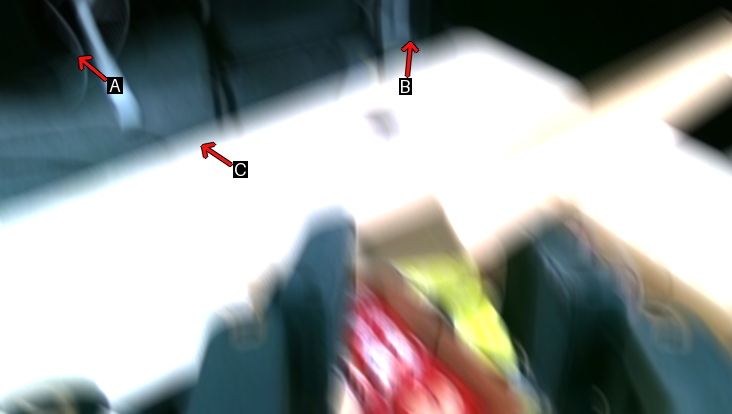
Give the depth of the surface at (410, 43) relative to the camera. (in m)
2.026
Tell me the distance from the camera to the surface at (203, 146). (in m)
0.507
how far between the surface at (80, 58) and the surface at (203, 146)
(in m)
1.626
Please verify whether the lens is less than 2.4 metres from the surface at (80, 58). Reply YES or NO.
YES.
